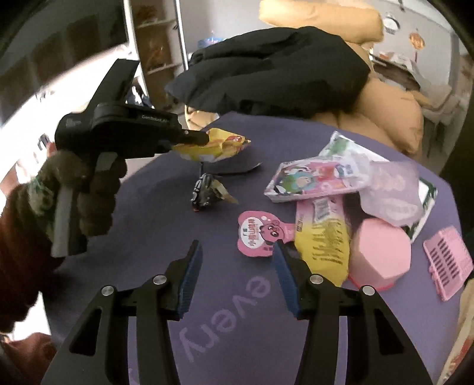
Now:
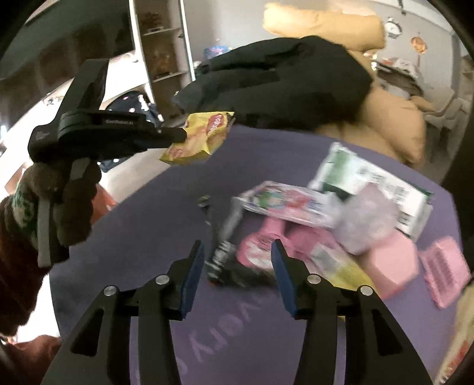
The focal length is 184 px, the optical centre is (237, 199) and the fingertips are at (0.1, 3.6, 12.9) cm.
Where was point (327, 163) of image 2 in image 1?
[326, 150]
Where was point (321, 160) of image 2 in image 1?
[319, 147]
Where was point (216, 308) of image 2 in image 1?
[209, 303]
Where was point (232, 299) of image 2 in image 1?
[227, 293]
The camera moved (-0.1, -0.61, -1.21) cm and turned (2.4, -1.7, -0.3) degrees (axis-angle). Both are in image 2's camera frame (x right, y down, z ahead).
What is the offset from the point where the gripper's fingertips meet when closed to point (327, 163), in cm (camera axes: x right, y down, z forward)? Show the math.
In image 1: (326, 150)
Lens distortion: too large to triangulate
Estimated depth ≈ 21.7 cm
Right of the camera ≈ 11.9 cm
Down from the camera ≈ -4.7 cm
From the fingertips = (right, down, depth) - fingertips = (11.9, -4.7, 21.7) - (0.1, 3.6, 12.9) = (11.8, -8.3, 8.8) cm
Between the fingers? no
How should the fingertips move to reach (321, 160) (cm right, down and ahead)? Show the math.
In image 1: (319, 147)
Lens distortion: too large to triangulate
Estimated depth ≈ 27.9 cm
Right of the camera ≈ 14.1 cm
Down from the camera ≈ -6.5 cm
From the fingertips = (right, down, depth) - fingertips = (14.1, -6.5, 27.9) - (0.1, 3.6, 12.9) = (14.0, -10.1, 15.0) cm
Between the fingers? no
